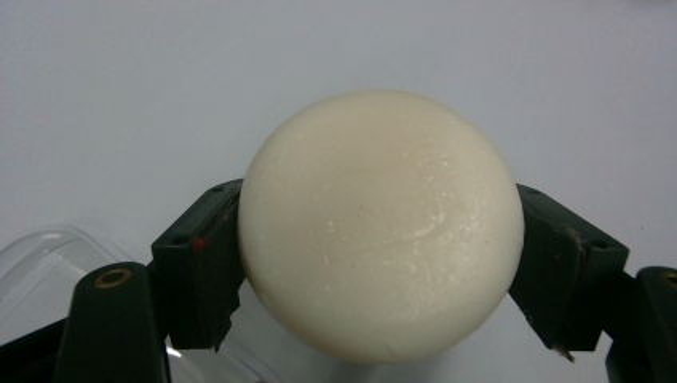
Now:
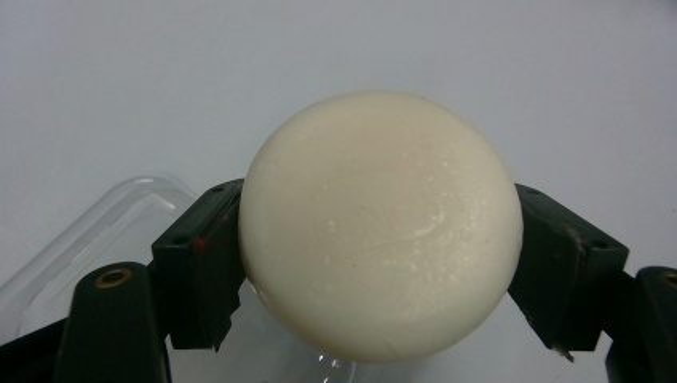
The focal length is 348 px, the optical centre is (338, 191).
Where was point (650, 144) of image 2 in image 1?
[616, 154]
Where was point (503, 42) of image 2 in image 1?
[458, 47]
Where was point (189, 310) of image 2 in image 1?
on the gripper
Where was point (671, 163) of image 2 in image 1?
[638, 174]
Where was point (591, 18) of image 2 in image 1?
[551, 16]
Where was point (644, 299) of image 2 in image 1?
on the gripper
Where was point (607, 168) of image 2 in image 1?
[571, 184]
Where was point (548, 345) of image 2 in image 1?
on the gripper
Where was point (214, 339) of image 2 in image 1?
on the gripper
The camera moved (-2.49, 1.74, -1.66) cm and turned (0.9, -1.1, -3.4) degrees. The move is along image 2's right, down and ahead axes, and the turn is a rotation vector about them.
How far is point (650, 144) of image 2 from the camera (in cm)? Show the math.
Match in image 1: (616, 154)
Lens distortion: small
Corrected for the turn = (616, 154) rotated by (-0.9, 1.1, 3.4) degrees = (628, 176)
Parallax in y = 176 - 144 = 32 px
Pixels from centre = 176 - 191 = -15 px
Depth = (focal length * move down - pixels from centre * move ahead) / parallax = (348 * 1.74 - (-15) * (-1.66)) / 32 = (605.52 - 24.9) / 32 = 580.62 / 32 = 18.1 cm
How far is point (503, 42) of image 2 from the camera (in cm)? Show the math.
Match in image 1: (458, 47)
Lens distortion: small
Corrected for the turn = (458, 47) rotated by (-0.9, 1.1, 3.4) degrees = (473, 60)
Parallax in x = 473 - 503 = -30 px
Pixels from centre = 473 - 338 = 135 px
Depth = (focal length * move right - pixels from centre * move ahead) / parallax = (348 * (-2.49) - 135 * (-1.66)) / (-30) = (-866.52 - (-224.1)) / (-30) = -642.42 / (-30) = 21.4 cm
